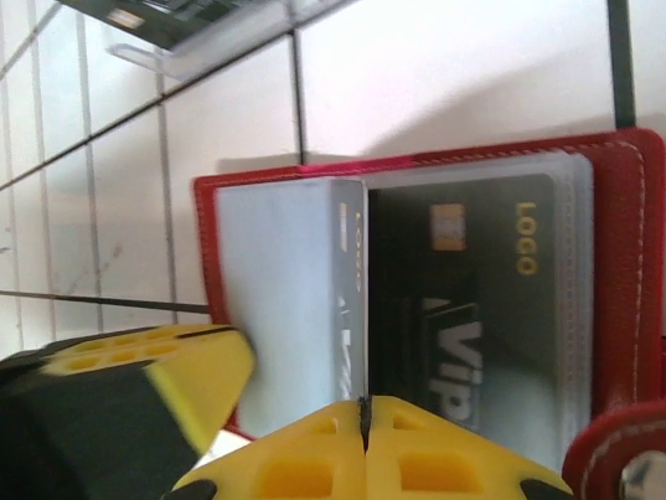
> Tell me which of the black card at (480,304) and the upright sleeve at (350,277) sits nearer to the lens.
the black card
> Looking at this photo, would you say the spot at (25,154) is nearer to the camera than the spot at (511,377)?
no
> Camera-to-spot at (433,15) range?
about 12.7 cm
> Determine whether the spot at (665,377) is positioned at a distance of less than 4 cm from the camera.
no
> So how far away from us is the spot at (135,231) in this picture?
about 26.7 cm
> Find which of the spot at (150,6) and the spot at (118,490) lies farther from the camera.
the spot at (150,6)
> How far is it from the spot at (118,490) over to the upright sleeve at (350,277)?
about 9.5 cm
